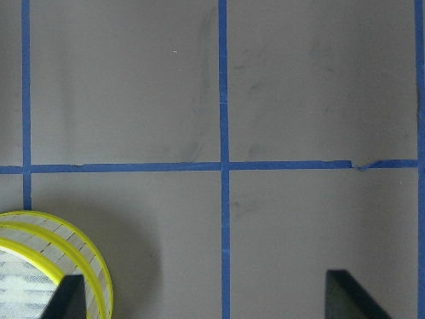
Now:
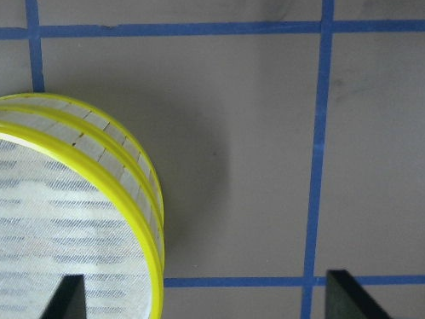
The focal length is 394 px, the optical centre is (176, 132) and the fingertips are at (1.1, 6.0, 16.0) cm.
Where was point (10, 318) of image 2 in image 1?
out of view
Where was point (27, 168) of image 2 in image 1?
[12, 267]
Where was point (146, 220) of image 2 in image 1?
[87, 304]
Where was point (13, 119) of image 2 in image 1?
[5, 235]
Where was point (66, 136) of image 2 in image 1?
[38, 245]
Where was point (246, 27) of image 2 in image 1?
[170, 166]
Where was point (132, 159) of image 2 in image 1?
[85, 261]
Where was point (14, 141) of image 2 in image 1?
[4, 249]
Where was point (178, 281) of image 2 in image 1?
out of view
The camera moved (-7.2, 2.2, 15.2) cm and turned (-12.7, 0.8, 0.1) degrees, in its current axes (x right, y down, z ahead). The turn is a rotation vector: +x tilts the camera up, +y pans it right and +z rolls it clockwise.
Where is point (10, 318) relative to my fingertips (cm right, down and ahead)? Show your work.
Same point in image 1: out of view, so can't triangulate
Depth ~ 29.0 cm
Right of the camera = (x - centre x) * depth / focal length = (10 - 176) * 29.0 / 394 = -12.2 cm
Down from the camera = (y - centre y) * depth / focal length = (318 - 132) * 29.0 / 394 = 13.7 cm
From the fingertips = (right, down, depth) - fingertips = (-12.2, 13.7, 29.0) - (1.1, 6.0, 16.0) = (-13.3, 7.7, 13.0) cm
Between the fingers? no
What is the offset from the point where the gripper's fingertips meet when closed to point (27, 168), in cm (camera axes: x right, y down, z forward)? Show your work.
Same point in image 1: (12, 267)
Lens distortion: small, but the shift is too small to rely on once the turn is undone
Depth ~ 26.4 cm
Right of the camera = (x - centre x) * depth / focal length = (27 - 176) * 26.4 / 394 = -10.0 cm
Down from the camera = (y - centre y) * depth / focal length = (168 - 132) * 26.4 / 394 = 2.4 cm
From the fingertips = (right, down, depth) - fingertips = (-10.0, 2.4, 26.4) - (1.1, 6.0, 16.0) = (-11.1, -3.6, 10.4) cm
Between the fingers? no
